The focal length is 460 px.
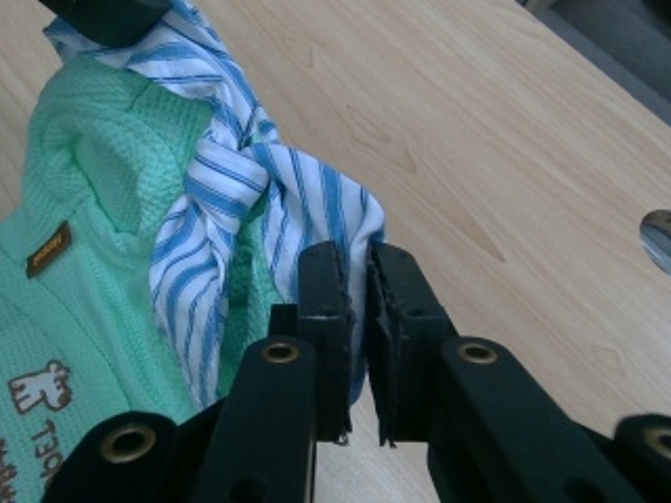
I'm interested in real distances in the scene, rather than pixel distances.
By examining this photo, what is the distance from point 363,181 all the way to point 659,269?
0.594 feet

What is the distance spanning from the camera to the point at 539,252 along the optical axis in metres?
0.264

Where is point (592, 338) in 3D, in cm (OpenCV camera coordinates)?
(13.5, 4.6, 24.6)

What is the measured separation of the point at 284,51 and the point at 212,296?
0.248 m

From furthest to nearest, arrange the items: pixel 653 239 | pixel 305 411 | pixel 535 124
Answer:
pixel 535 124, pixel 653 239, pixel 305 411

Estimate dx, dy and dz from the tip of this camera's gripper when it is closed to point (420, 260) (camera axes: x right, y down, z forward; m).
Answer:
(0.042, -0.001, 0.135)

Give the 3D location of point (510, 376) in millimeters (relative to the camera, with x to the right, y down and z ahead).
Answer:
(24, 17, 65)

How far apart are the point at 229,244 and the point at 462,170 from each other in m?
0.213

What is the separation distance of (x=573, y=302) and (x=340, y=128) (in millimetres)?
164

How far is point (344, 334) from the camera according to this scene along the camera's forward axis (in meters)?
0.073

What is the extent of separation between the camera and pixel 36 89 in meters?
0.252

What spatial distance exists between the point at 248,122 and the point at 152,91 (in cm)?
3.0

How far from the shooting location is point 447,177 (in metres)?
0.276

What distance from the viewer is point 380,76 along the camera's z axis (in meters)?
0.302

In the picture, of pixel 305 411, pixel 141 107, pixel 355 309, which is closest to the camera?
pixel 305 411

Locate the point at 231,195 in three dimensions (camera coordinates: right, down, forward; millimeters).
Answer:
(-22, -12, 97)

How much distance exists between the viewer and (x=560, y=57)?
1.123 ft

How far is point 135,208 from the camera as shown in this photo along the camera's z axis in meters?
0.127

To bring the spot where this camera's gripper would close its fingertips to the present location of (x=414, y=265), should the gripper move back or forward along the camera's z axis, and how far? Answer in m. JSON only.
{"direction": "back", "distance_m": 0.026}

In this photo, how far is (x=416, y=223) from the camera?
10.16 inches

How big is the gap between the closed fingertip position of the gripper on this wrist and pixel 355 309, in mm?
24

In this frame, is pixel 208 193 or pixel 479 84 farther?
pixel 479 84

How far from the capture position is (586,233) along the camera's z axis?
10.85 inches

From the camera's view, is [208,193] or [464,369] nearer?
[464,369]

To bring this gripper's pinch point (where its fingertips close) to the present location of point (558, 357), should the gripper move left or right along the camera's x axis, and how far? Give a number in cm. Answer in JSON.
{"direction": "right", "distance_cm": 11.1}

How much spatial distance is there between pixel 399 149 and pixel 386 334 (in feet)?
0.714

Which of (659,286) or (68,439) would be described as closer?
(68,439)
